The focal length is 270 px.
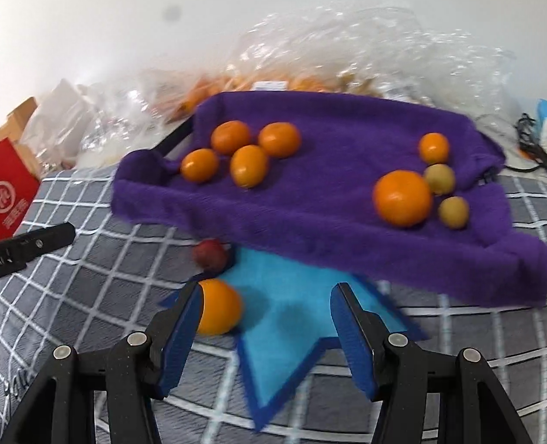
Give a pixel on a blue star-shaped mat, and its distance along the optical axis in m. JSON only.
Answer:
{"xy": [283, 314], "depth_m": 0.157}

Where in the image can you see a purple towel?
(305, 206)

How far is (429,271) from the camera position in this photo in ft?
0.461

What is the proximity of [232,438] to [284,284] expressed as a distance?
0.103 m

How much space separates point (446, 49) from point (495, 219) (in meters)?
0.267

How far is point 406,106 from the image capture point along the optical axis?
10.03 inches

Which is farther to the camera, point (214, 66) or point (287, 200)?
point (214, 66)

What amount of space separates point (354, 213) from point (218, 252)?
0.340 ft

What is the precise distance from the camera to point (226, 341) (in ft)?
0.486

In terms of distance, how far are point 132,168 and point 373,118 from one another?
26.2 centimetres

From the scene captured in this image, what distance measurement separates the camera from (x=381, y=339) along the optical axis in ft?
0.252

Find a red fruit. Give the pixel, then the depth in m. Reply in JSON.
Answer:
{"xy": [210, 255], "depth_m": 0.174}

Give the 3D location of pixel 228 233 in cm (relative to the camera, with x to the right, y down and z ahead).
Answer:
(-3.2, 0.8, 18.8)

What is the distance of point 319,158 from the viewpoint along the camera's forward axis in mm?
250

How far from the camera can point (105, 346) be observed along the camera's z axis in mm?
147

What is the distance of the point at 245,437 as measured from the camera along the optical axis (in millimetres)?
106

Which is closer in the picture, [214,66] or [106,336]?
[106,336]

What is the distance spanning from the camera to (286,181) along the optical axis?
23.2 cm

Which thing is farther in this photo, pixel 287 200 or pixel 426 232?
pixel 287 200

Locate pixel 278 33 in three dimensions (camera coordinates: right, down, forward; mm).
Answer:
(9, -277, 321)
